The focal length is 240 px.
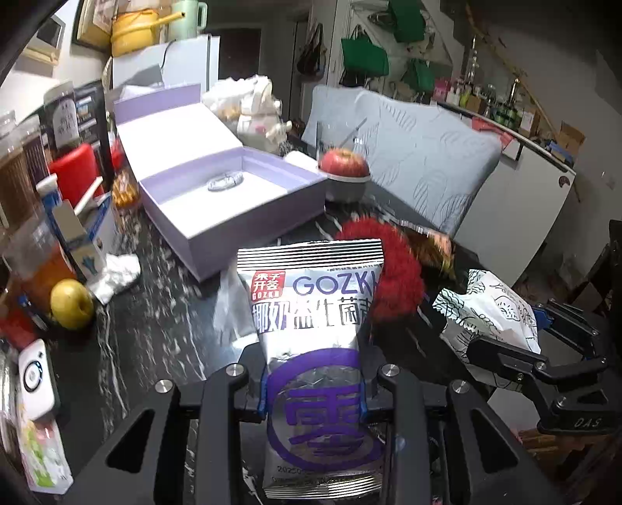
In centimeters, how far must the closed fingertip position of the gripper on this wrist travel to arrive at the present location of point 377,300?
6.8

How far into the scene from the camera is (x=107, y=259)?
209 mm

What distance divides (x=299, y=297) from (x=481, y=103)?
1869 millimetres

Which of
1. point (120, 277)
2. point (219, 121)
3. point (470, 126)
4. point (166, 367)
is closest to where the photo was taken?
point (166, 367)

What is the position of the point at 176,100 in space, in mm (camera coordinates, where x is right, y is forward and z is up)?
(-316, 402, 387)

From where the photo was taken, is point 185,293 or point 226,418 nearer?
point 226,418

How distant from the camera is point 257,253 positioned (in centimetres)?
11.0

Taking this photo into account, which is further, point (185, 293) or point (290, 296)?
point (185, 293)

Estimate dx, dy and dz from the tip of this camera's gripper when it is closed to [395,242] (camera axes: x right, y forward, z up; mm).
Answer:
(77, 72, 52)

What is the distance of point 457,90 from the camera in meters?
1.13

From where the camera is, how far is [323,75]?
1.73 m

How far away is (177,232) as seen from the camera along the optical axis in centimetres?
22.1

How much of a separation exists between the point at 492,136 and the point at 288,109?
307.3cm

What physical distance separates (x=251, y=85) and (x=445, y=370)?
708 millimetres

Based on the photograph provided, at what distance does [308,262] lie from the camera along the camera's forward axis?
10.2cm

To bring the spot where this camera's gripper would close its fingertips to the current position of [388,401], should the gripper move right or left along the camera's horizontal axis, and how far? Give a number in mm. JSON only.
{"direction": "right", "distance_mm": 26}

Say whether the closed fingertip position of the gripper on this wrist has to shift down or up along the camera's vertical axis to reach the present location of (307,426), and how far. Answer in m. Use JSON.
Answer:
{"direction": "down", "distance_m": 0.021}

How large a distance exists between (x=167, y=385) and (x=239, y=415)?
28mm

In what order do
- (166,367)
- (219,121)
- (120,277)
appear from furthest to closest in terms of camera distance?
1. (219,121)
2. (120,277)
3. (166,367)

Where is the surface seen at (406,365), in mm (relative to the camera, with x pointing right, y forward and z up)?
(89, 192, -94)

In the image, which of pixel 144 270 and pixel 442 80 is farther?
pixel 442 80

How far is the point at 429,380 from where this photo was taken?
0.590 feet

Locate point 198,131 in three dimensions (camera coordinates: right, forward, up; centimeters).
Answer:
(-22.9, 40.1, 27.3)

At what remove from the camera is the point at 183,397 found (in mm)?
66

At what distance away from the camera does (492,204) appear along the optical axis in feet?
3.93

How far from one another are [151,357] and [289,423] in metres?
0.17

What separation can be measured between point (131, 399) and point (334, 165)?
0.39 meters
